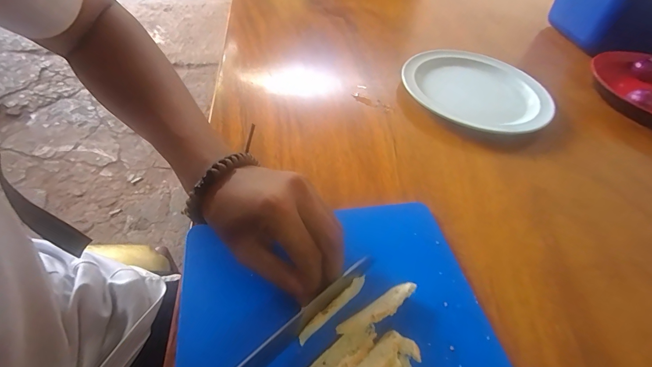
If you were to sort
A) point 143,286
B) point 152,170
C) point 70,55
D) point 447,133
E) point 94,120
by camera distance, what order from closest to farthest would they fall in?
point 70,55 < point 143,286 < point 447,133 < point 152,170 < point 94,120

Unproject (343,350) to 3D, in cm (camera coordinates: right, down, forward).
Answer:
(1.3, 12.1, 24.6)

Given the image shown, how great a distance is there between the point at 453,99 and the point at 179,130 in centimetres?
41.4

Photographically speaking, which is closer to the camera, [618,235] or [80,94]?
[618,235]

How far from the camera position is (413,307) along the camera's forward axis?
27.9 centimetres

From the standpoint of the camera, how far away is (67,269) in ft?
1.207

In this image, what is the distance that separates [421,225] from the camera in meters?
0.335

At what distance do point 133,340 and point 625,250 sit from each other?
0.514 meters

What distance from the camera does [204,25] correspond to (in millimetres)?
2172

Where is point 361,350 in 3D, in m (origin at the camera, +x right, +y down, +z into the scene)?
(0.025, 0.121, 0.246)

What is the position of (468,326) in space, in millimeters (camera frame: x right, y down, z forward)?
(113, 114, 272)

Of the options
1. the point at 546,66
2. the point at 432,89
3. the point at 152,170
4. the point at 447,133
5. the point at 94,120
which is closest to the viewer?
the point at 447,133

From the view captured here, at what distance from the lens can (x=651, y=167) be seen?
0.447 metres

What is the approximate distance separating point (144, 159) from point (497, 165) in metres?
1.289

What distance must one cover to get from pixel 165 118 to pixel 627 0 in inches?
32.22

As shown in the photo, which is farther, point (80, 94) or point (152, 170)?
point (80, 94)

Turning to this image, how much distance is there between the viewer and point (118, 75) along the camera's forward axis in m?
0.316

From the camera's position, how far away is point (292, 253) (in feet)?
0.779

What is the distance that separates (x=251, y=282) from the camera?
283mm

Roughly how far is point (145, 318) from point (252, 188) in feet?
0.780

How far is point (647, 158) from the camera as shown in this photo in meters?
0.462

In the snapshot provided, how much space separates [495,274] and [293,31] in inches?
20.53

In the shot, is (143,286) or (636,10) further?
(636,10)
